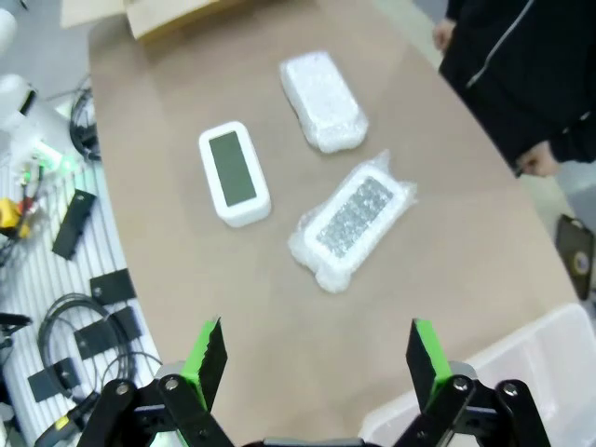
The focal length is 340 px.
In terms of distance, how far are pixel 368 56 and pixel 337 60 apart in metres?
0.057

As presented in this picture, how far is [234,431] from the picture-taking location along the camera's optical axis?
377mm

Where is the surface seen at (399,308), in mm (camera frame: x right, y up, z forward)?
(131, -101, 416)

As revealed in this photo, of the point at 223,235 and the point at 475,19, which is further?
the point at 475,19

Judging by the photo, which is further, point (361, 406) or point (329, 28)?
point (329, 28)

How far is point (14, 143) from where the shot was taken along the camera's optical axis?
54.4cm

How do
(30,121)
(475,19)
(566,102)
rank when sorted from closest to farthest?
1. (566,102)
2. (475,19)
3. (30,121)

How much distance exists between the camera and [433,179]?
1.527 feet

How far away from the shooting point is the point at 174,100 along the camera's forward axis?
52.2cm

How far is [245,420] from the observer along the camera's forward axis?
382 millimetres

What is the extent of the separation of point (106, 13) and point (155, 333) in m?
0.573

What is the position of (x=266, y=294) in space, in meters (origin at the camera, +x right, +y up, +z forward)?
(-0.040, -0.083, 0.428)

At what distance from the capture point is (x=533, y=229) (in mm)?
438

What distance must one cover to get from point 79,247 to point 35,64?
2.383 meters

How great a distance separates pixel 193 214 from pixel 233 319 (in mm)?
159

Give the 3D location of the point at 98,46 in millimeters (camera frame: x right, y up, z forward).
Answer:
(-454, 420, 587)

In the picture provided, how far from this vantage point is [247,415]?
0.383 m

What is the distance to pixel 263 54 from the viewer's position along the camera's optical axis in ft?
1.783

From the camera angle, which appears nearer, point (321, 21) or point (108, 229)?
point (321, 21)

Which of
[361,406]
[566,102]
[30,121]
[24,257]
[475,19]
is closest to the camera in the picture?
[361,406]

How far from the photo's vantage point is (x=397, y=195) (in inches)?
15.96

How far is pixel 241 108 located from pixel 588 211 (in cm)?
184.8

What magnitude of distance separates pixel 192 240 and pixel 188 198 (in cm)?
6.4
